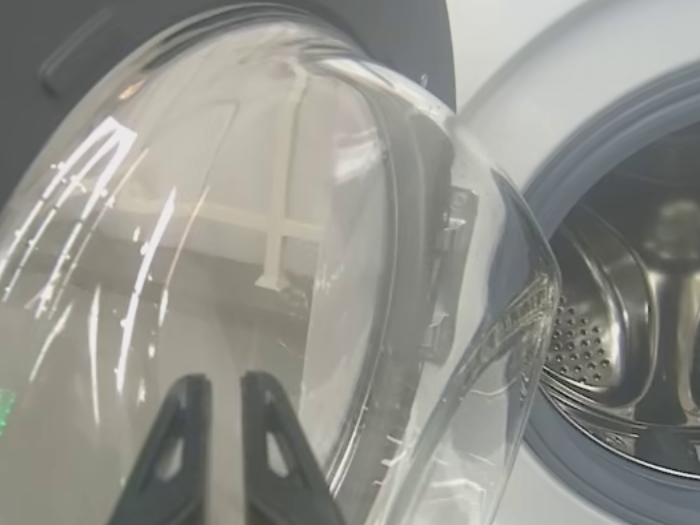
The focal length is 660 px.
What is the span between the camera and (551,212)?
44.4cm

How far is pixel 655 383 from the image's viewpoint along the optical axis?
2.501 ft

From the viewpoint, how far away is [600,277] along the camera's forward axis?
0.754 m

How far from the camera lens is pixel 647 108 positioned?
0.416 m

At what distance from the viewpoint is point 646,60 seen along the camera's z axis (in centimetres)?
40.9

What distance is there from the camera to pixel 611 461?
0.499 metres

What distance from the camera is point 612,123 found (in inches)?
16.69

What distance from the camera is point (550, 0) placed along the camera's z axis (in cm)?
39.9

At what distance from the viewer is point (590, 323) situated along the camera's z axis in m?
0.749
